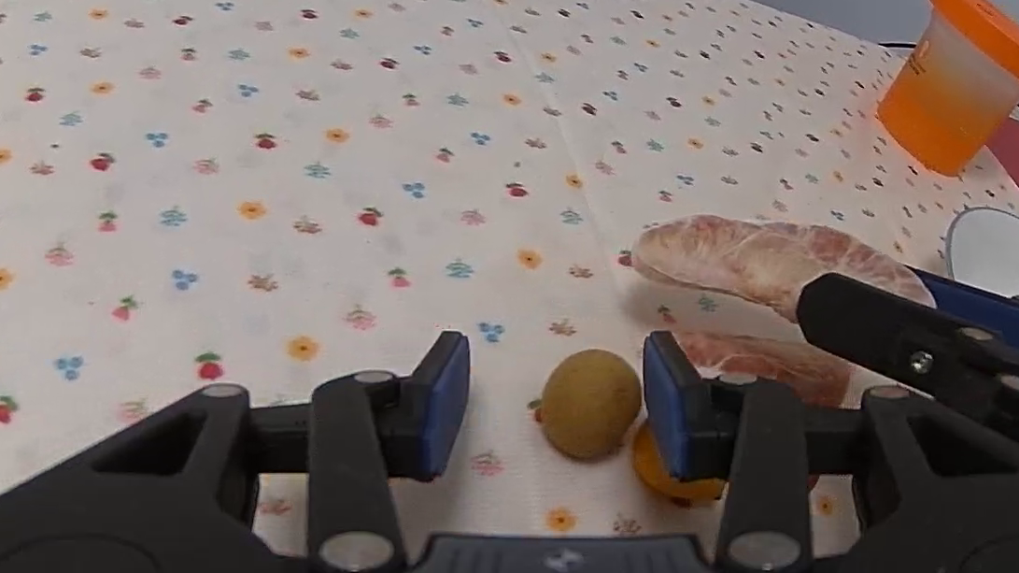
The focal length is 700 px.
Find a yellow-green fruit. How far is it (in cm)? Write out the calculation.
Pixel: (591, 396)
Endpoints: (548, 379), (629, 427)
Size in pixels = sqrt((629 - 548)**2 + (427 - 379)**2) = 94 px
True size ~ 2.4 cm
Distance = focal length * true size / size in pixels = 700 * 2.4 / 94 = 17.9 cm
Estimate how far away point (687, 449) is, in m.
0.103
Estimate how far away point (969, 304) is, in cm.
16.6
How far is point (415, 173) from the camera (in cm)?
23.5
